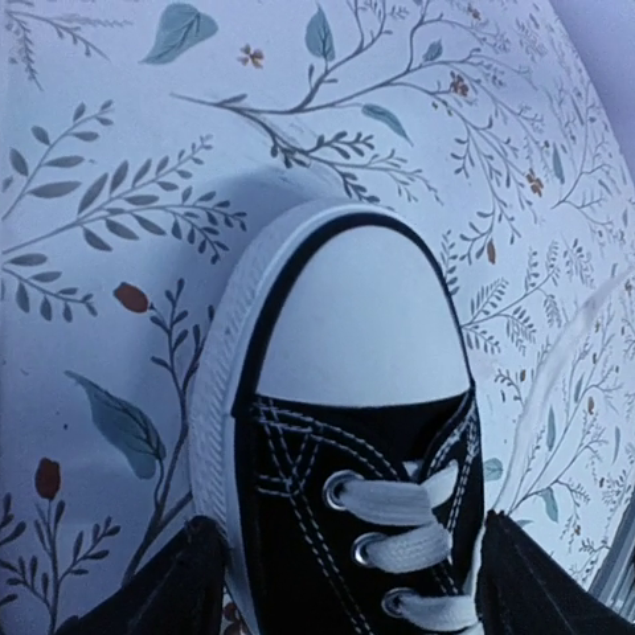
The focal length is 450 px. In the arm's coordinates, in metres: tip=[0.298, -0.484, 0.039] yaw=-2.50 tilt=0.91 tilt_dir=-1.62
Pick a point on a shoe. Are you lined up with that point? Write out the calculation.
Shoe: at (336, 463)
Where the gripper would land if it went straight down: (350, 539)
Gap right in the image ~ -0.005 m
Gap up in the image ~ 0.019 m
Image right, in the arm's axes = (cos(yaw), sin(yaw)) = (cos(-2.50), sin(-2.50)) = (-0.801, -0.598)
Image up, in the arm's axes = (-sin(yaw), cos(yaw)) = (0.598, -0.801)
Move = gap right * image right + gap up * image up = -0.005 * (-0.801, -0.598) + 0.019 * (0.598, -0.801) = (0.015, -0.012) m
Goal = tip + move = (0.298, -0.484) + (0.015, -0.012) = (0.313, -0.496) m
Length of the move = sqrt(0.015**2 + (-0.012)**2) = 0.019 m
Lined up (within 0.02 m)? 0.019 < 0.02, so yes
